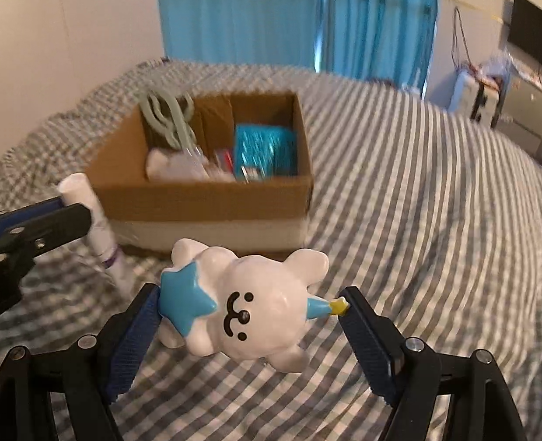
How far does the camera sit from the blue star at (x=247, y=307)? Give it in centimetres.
About 8.9 centimetres from the camera.
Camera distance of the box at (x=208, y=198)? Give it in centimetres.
I'd estimate 20.6 centimetres.
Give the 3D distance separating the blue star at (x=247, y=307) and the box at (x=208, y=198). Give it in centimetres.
13.2 centimetres
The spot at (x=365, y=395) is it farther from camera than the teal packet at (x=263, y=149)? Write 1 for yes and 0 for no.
0
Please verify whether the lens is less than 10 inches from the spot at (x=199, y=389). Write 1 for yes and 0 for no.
1
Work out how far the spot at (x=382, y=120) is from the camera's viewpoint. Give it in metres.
It's about 0.421 metres away.
